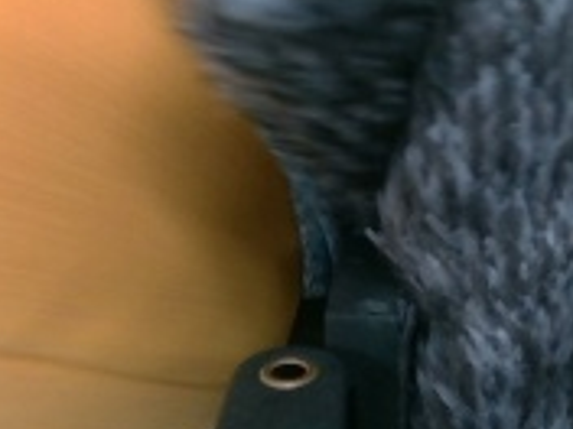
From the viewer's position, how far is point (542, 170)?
70mm

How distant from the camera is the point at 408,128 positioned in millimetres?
76

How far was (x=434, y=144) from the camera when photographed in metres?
0.072

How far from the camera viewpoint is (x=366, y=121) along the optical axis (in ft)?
0.261

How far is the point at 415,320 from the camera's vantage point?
0.247ft

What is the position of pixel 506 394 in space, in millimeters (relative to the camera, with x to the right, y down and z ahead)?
(23, 19, 71)

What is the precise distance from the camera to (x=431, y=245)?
0.072 metres

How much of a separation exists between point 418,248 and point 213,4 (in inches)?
1.27

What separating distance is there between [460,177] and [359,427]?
0.094ft

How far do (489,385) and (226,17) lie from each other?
4.6 cm

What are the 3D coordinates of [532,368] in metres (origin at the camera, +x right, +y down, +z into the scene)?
(0.026, 0.016, 0.071)

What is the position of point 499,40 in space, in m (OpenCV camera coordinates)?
(0.021, -0.017, 0.068)

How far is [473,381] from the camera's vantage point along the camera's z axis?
2.81 inches

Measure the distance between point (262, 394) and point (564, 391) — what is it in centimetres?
3.2

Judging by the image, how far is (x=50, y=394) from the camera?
139 millimetres

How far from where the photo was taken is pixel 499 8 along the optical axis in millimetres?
67
